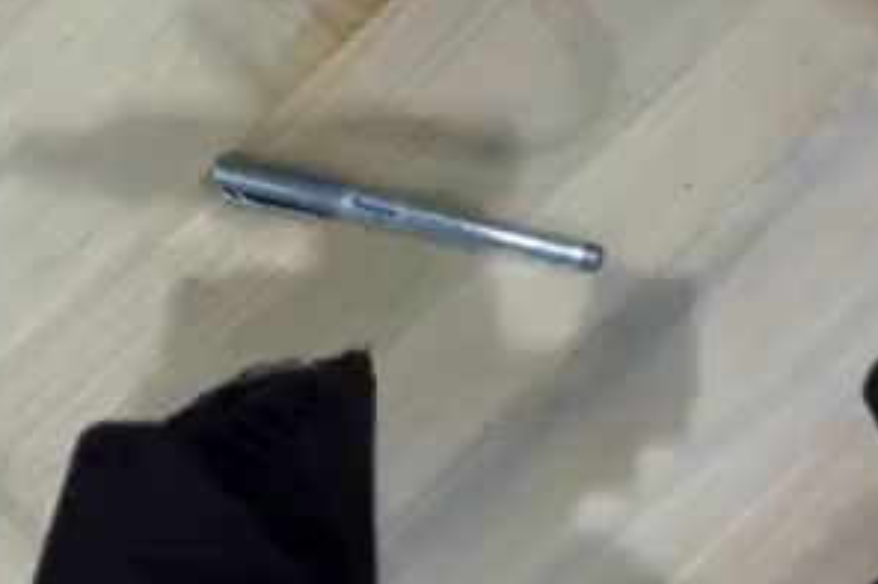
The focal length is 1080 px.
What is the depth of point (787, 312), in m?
0.405
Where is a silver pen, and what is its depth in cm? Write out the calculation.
Position in the image: (274, 188)
Edge pixels: (211, 171), (596, 270)
Apparent size = √((596 - 211)² + (270 - 171)²) = 398 px
Physical size ≈ 14.2 cm
Distance from the camera = focal length × physical size / apparent size = 1080 × 14.2 / 398 = 38.5 cm
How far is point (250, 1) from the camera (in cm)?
37.8
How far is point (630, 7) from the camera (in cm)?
39.1
